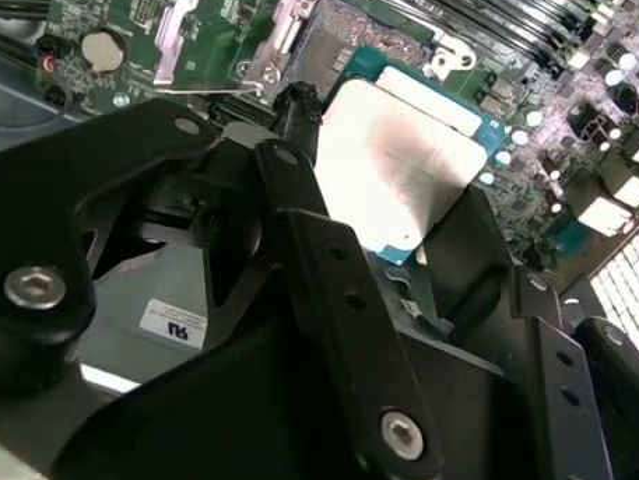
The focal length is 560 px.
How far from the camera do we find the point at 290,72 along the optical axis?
271 mm

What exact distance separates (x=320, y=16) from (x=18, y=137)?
15.5cm

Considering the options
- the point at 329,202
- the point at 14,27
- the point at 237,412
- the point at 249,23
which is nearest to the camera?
the point at 237,412

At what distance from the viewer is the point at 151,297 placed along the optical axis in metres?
0.235

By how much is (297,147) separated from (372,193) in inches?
1.59

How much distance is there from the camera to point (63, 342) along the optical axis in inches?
2.49

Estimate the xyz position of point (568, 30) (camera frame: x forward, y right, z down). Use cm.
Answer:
(24.7, 11.7, -9.8)

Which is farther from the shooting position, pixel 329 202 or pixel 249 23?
pixel 249 23

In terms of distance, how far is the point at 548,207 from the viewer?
1.029 feet

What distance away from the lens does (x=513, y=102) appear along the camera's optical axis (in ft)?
0.909

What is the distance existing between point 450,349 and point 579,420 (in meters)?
0.022

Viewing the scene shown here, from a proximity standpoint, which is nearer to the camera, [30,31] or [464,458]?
[464,458]

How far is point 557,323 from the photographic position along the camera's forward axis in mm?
110

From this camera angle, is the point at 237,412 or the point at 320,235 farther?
the point at 320,235

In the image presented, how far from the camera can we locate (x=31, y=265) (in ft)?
0.220

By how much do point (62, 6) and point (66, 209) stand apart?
9.22 inches

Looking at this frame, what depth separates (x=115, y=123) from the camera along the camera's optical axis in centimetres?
9.8

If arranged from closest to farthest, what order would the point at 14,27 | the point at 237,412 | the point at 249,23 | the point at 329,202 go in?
1. the point at 237,412
2. the point at 329,202
3. the point at 249,23
4. the point at 14,27

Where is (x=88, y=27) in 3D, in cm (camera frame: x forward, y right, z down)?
(26.9, -11.4, -10.5)

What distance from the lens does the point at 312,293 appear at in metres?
0.079

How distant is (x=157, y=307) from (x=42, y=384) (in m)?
0.171

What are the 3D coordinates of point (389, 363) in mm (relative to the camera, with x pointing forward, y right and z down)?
(73, 9, 16)
